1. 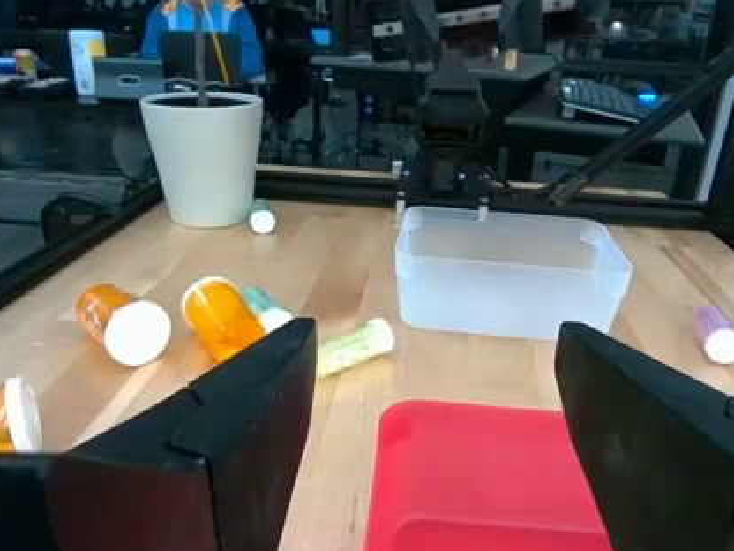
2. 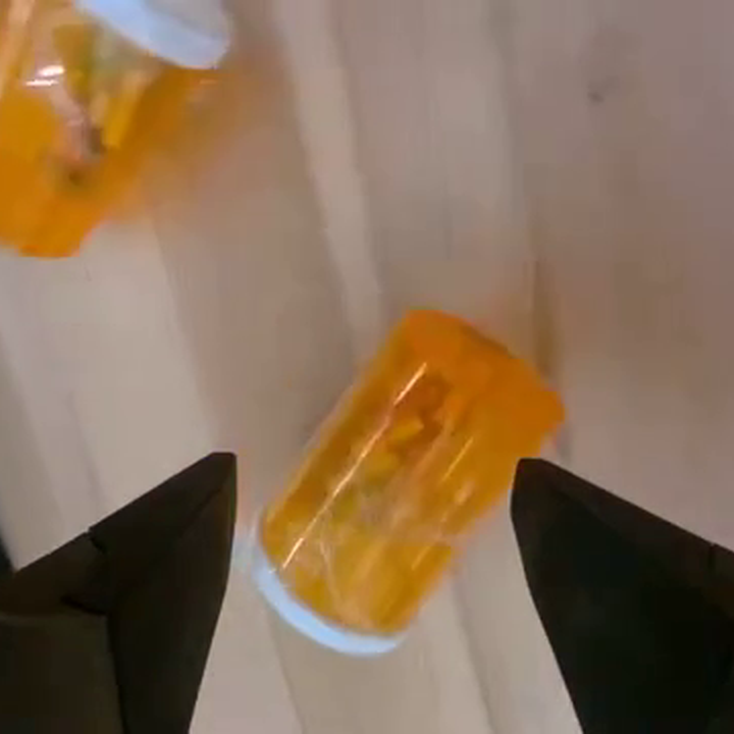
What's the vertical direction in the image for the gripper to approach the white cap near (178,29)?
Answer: up
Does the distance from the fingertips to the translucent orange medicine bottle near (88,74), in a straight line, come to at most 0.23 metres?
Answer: yes
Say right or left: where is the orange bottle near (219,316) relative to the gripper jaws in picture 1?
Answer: left
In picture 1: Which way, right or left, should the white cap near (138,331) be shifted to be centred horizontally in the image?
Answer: right
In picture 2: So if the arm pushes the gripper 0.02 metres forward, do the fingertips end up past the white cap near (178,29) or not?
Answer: no
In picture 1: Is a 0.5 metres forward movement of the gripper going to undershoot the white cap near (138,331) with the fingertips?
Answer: no
